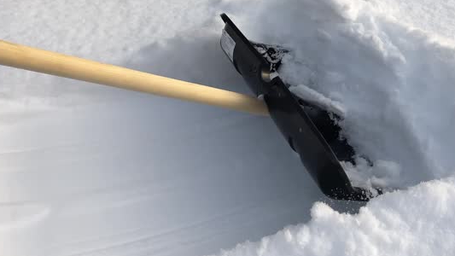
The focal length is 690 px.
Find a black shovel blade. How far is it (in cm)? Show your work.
Position in the image: (290, 114)
Opposite edges: (220, 15), (353, 200)
Apparent size = sqrt((353 - 220)^2 + (200 - 15)^2) = 228 px
True size ≈ 43.0 cm
Distance from the camera = focal length * true size / apparent size = 690 * 43.0 / 228 = 130.1 cm
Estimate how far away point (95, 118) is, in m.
1.442
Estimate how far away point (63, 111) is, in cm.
143.5
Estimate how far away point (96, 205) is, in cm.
137.4
